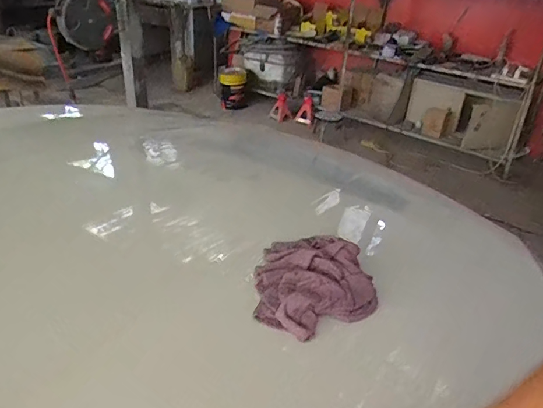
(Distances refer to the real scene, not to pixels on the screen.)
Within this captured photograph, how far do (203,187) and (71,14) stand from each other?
5.726 ft

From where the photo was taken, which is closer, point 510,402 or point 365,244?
point 510,402

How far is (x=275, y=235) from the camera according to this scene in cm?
135.3

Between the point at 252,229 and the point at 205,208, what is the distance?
0.523 ft

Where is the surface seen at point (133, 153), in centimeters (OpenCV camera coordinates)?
(-40.5, -15.0, 133.9)

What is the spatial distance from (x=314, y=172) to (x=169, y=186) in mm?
452

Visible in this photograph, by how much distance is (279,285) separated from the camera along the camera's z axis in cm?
61.1

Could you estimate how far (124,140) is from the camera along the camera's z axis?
1334mm

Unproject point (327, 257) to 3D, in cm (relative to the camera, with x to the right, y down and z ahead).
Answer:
(8.0, 7.6, 64.4)

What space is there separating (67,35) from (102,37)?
0.692 feet

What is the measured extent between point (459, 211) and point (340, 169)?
309 millimetres

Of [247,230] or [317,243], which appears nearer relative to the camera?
[317,243]

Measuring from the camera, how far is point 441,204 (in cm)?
111.9

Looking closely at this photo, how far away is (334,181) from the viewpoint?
120.7cm

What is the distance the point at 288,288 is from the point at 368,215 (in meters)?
0.976

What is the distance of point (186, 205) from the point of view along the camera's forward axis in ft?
4.590

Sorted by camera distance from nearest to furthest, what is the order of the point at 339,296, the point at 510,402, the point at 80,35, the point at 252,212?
the point at 510,402 < the point at 339,296 < the point at 252,212 < the point at 80,35

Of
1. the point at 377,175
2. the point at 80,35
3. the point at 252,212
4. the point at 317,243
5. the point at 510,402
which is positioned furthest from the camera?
the point at 80,35

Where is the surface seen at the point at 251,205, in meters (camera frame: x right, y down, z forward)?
(-0.056, 0.004, 1.309)

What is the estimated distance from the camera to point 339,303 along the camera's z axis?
1.942 ft

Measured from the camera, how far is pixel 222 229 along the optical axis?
1383mm

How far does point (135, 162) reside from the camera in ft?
4.441

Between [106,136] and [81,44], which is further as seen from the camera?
[81,44]
